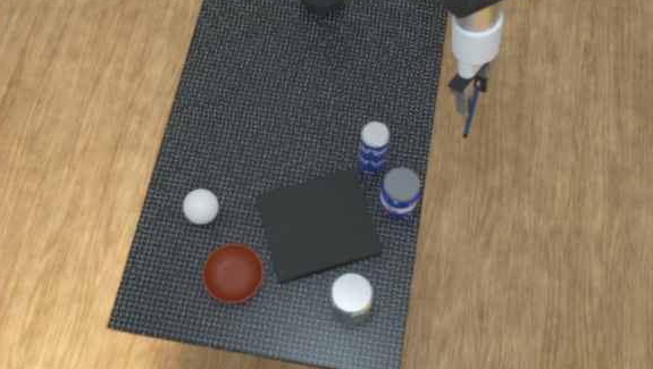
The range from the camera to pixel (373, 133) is 1.29m.
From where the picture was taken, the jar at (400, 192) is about 1.28m away.
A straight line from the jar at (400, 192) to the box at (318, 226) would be 0.17m long.
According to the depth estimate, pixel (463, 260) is 1.96m from the camera.
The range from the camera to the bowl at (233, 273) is 1.32m.
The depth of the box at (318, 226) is 1.33m.
